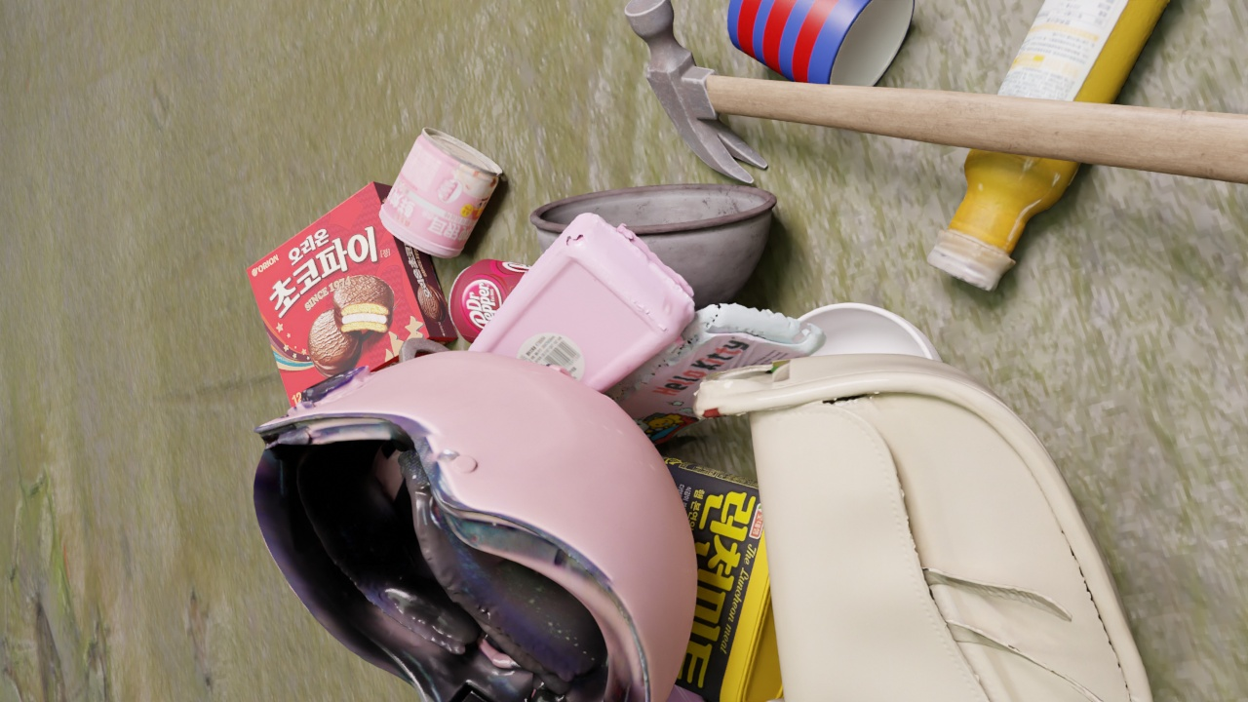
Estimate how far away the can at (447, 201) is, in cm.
66.9
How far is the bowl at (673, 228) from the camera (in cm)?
54.0
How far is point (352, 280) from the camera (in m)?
0.71
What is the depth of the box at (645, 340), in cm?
50.0
